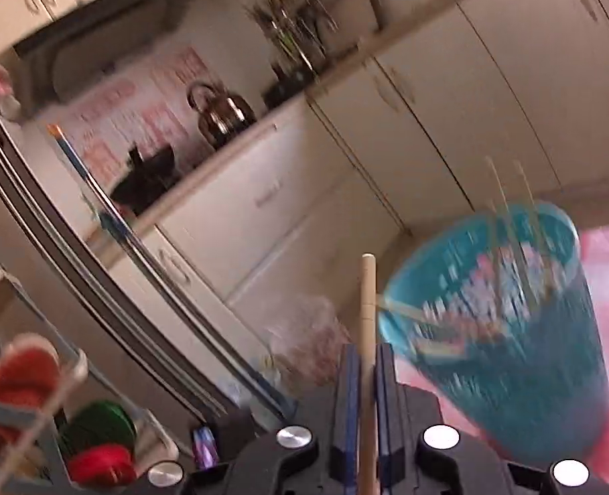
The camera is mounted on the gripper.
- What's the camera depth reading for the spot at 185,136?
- 185.3 centimetres.
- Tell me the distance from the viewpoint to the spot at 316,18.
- 177.8 centimetres.
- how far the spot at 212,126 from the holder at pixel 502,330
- 164.9 centimetres.
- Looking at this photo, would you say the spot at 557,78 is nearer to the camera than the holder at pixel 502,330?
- No.
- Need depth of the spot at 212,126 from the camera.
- 164.7 centimetres.
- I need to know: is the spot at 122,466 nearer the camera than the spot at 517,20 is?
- Yes.
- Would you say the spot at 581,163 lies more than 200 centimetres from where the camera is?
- No.
